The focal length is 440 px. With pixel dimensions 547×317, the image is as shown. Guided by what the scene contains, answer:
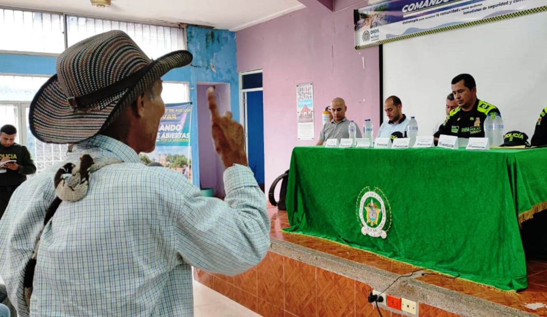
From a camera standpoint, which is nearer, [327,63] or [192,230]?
[192,230]

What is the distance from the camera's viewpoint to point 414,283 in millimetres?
2324

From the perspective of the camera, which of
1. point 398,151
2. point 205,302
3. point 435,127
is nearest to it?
point 398,151

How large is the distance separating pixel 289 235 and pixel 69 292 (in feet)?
9.11

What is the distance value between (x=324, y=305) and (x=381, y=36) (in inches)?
141

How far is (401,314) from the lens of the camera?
237 cm

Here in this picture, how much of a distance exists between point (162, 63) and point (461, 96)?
11.1 feet

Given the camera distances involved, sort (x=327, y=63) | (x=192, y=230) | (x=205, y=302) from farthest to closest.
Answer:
(x=327, y=63)
(x=205, y=302)
(x=192, y=230)

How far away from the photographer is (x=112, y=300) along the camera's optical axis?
0.73 m

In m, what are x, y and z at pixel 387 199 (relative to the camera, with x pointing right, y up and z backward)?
(0.75, -0.27, -2.86)

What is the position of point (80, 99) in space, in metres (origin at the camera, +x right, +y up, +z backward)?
(-0.34, 0.10, -0.77)

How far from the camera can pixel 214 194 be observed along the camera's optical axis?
8.61m

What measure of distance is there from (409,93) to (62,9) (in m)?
4.94

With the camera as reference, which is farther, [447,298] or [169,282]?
[447,298]

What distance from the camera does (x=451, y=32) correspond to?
4.56m

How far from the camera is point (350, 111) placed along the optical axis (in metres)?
5.79

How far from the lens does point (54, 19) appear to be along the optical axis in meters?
6.33

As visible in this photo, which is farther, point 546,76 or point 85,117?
point 546,76

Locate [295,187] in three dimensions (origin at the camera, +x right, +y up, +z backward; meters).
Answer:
(0.18, -0.24, -3.61)

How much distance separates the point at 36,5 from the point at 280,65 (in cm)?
357

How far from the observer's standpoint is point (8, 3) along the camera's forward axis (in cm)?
587

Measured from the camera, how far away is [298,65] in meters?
6.68

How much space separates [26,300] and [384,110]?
4943 mm
